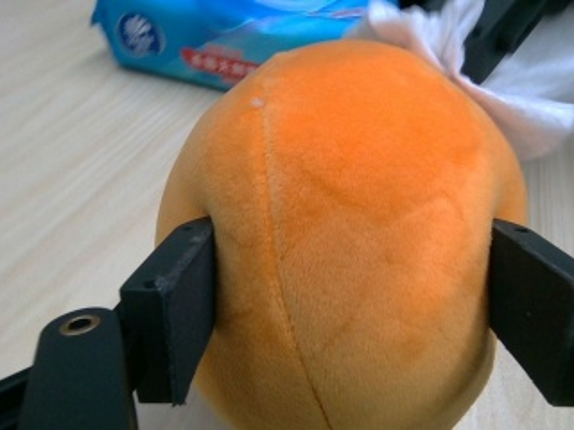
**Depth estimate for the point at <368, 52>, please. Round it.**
4 inches

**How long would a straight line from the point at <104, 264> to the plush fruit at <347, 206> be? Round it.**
6 inches

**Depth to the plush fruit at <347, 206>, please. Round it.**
3 inches

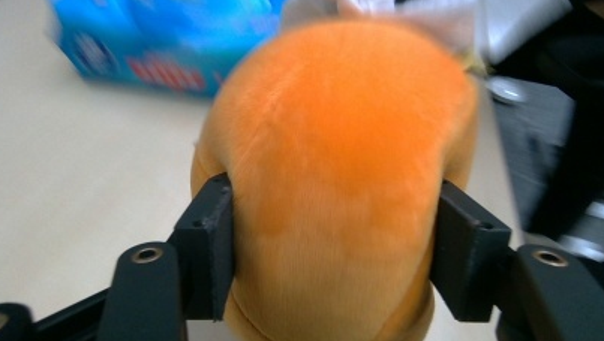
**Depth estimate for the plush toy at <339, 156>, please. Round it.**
3 inches

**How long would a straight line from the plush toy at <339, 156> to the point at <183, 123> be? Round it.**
8 inches

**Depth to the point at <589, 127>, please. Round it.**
13 inches

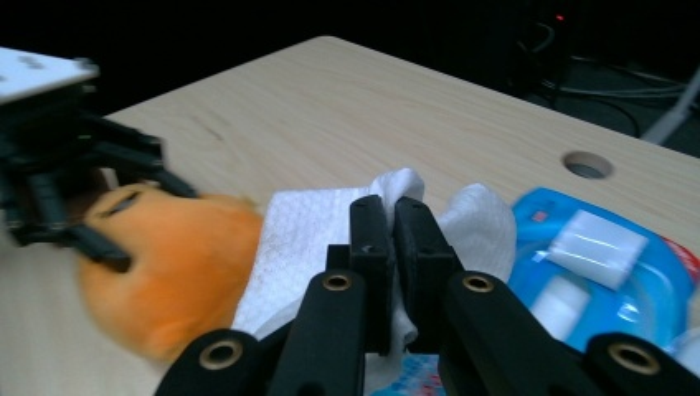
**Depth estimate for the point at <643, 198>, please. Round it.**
13 inches

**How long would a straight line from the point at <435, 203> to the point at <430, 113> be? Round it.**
7 inches

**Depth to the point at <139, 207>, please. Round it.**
9 inches

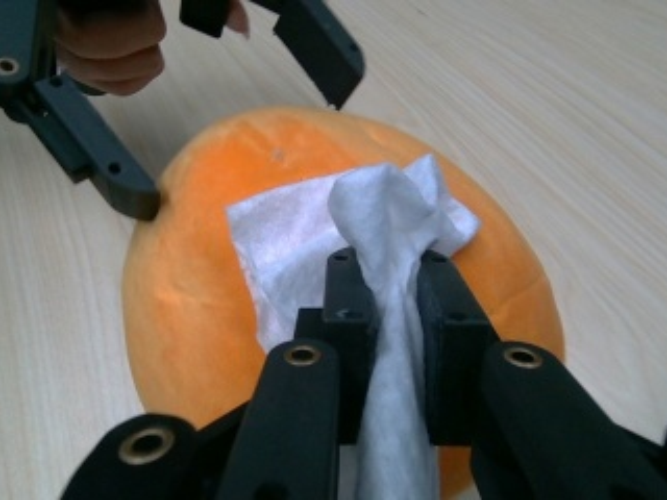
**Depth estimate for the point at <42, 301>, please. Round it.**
8 inches

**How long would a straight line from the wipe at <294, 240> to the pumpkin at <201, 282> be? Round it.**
1 inch

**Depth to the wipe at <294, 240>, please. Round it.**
4 inches

